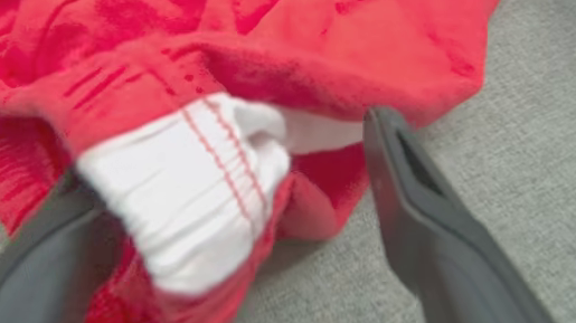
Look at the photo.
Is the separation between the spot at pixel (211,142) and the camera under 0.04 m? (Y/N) N.
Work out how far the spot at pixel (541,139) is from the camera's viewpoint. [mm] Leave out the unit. 192
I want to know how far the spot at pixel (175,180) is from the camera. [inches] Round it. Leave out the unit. 3
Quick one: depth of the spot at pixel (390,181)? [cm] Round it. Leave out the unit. 9
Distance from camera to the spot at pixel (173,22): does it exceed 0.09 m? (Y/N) Y.
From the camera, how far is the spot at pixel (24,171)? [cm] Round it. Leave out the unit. 13
